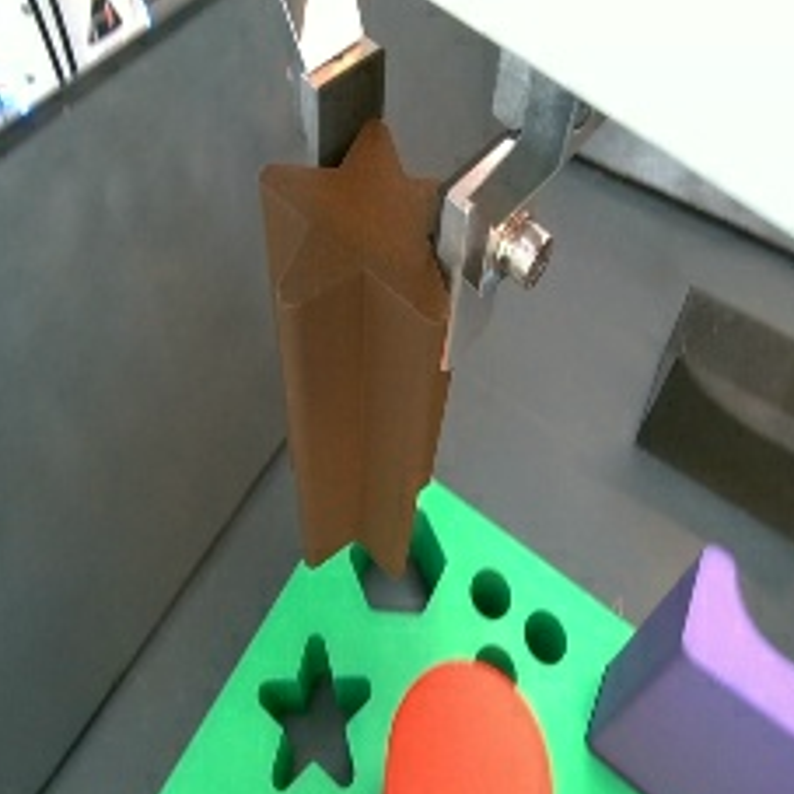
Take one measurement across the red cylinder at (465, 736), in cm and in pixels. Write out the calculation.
Actual size ≈ 4.7 cm
Edges: (390, 736), (543, 736)
Apparent size = 543 - 390 = 153 px
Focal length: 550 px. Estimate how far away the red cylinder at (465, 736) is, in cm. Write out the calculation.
Depth = focal length * actual size / apparent size = 550 * 4.7 / 153 = 16.9 cm
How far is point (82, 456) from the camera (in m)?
0.310
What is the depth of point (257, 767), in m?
0.254
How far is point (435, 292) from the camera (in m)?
0.118
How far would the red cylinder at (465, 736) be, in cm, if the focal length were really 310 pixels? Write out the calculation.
Depth = focal length * actual size / apparent size = 310 * 4.7 / 153 = 9.5 cm
